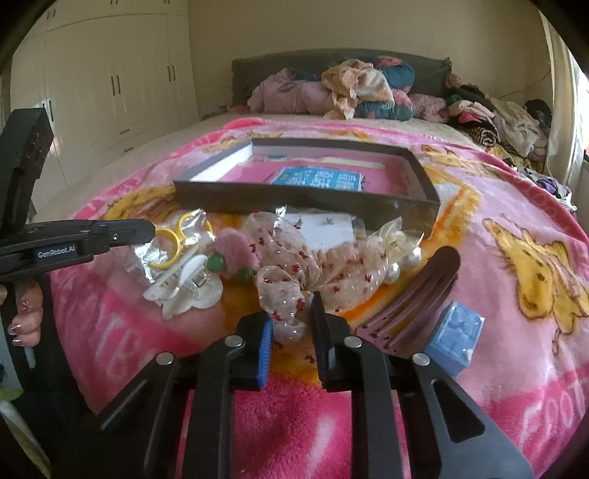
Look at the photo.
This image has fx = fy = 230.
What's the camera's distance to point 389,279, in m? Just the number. 0.155
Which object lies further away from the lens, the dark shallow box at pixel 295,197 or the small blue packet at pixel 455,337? dark shallow box
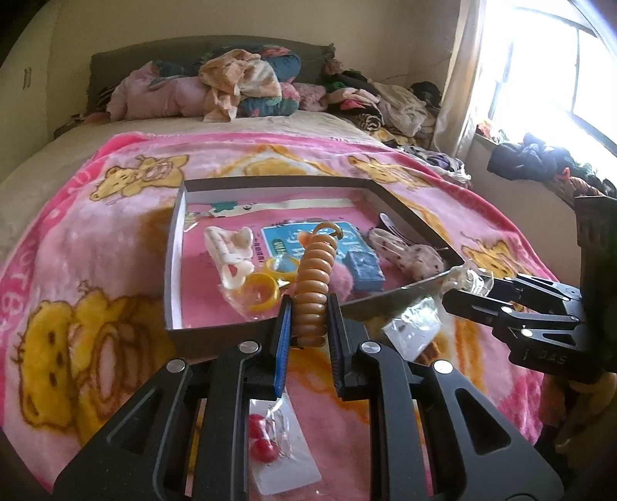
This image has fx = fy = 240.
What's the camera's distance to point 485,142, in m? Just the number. 1.351
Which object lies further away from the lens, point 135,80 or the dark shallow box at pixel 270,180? point 135,80
